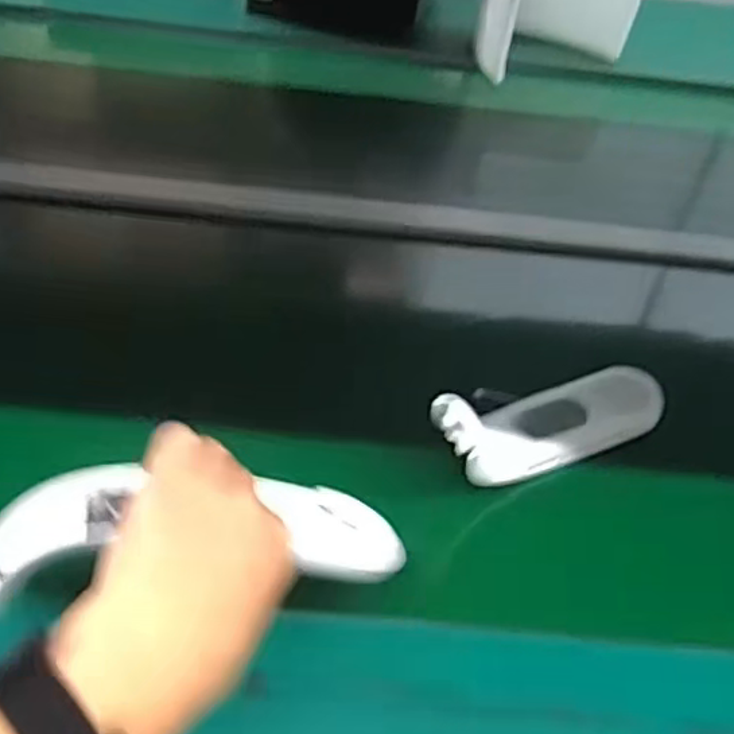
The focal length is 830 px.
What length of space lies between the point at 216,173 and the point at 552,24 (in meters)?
0.518

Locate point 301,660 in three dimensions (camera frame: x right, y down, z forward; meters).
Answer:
(-0.043, 0.190, 0.531)

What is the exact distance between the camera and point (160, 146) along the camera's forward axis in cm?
123.2

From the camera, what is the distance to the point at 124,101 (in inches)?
47.23

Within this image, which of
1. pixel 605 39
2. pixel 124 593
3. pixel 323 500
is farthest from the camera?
pixel 605 39

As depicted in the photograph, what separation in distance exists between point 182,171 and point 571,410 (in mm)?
871

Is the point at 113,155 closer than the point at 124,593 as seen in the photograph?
No

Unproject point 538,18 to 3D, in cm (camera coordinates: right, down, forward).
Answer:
(22.3, -45.8, 110.3)

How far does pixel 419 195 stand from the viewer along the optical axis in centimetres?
117.2

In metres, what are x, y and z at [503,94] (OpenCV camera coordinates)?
(0.179, -0.361, 1.112)

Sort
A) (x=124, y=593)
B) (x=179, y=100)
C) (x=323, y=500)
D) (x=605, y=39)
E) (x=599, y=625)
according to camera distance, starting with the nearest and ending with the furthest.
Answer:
(x=124, y=593)
(x=323, y=500)
(x=599, y=625)
(x=605, y=39)
(x=179, y=100)

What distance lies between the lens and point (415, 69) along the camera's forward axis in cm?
111.4

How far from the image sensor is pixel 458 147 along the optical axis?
3.631ft

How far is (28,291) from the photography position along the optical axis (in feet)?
3.552

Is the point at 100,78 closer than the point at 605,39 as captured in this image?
No

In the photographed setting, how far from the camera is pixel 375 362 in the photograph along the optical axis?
1207 millimetres

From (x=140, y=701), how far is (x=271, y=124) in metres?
1.049

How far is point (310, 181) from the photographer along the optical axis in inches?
48.85

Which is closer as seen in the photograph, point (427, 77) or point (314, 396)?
point (427, 77)

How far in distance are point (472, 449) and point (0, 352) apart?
80.5 centimetres

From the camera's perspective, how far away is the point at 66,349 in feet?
3.668

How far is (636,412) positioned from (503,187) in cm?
62.4

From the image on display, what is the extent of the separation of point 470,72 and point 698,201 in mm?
670
